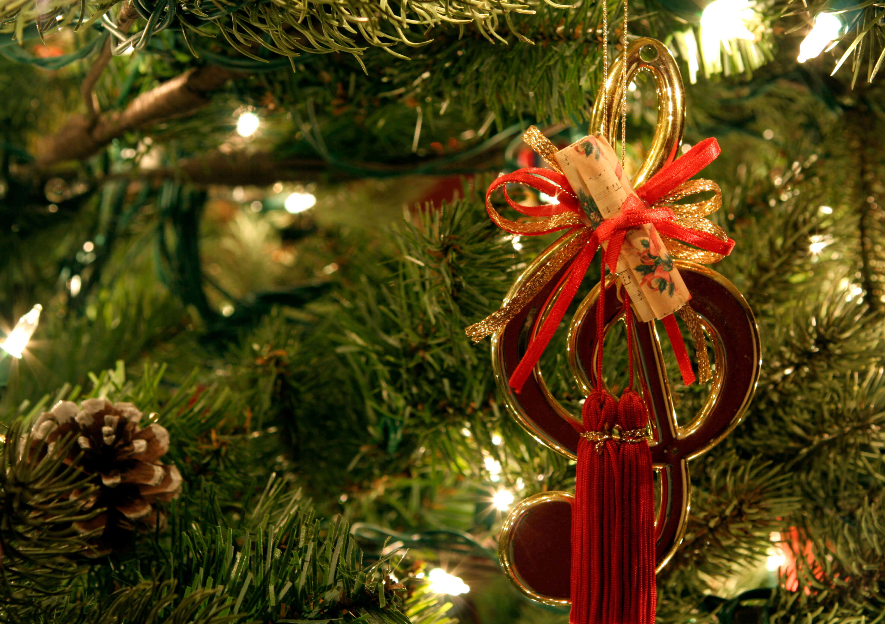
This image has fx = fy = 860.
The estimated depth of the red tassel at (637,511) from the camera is 19.7 cm.
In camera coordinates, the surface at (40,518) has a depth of 17.8 cm.
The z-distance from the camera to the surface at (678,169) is 20.5 cm.
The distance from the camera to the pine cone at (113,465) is 21.3 cm.
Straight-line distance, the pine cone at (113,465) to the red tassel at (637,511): 12.8 cm.
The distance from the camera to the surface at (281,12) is 18.1 cm.
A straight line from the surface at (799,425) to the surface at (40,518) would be 19.7 cm long.
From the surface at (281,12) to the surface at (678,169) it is 9.8 cm.
